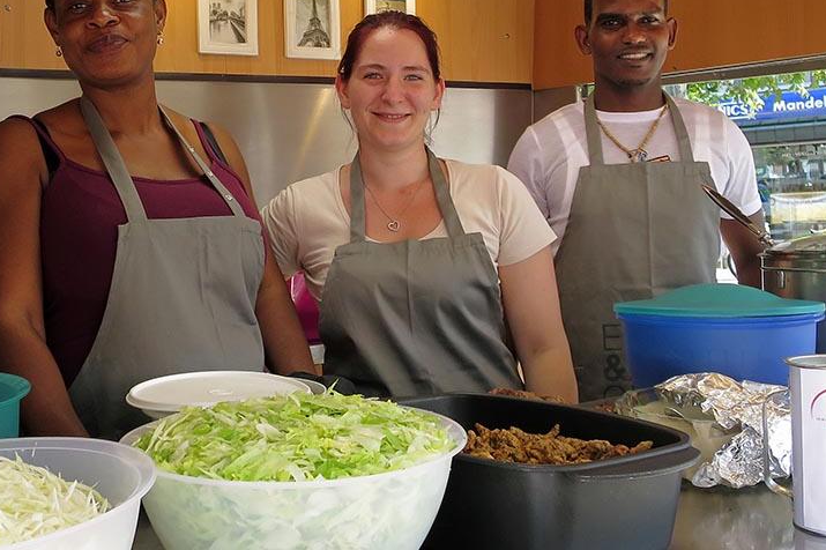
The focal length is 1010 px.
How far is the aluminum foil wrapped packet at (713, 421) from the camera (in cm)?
138.9
